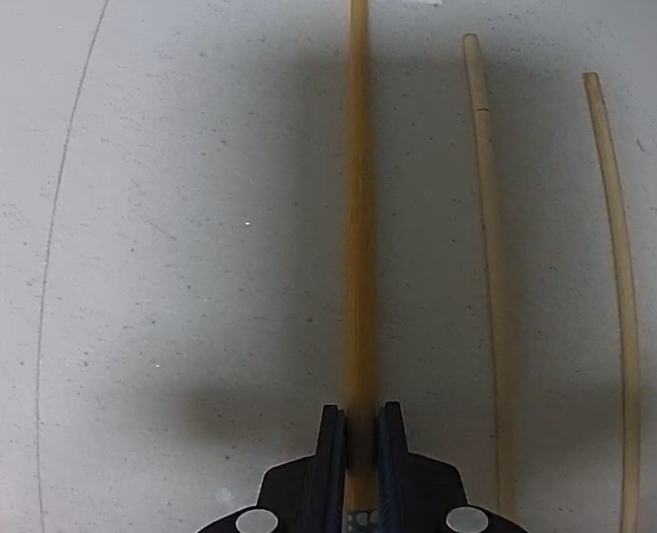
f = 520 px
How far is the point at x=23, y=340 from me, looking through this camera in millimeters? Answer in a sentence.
In this image, the depth of the point at x=23, y=340 is roughly 138 mm.
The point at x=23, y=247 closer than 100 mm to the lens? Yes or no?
no
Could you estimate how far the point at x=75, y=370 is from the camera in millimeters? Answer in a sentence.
From where the picture was taken, the point at x=75, y=370 is about 135 mm away.
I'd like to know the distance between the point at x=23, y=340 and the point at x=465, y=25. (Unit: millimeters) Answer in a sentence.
The point at x=23, y=340 and the point at x=465, y=25 are 164 mm apart.
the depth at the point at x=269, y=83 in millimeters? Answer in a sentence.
From the look of it, the point at x=269, y=83 is 145 mm from the camera.
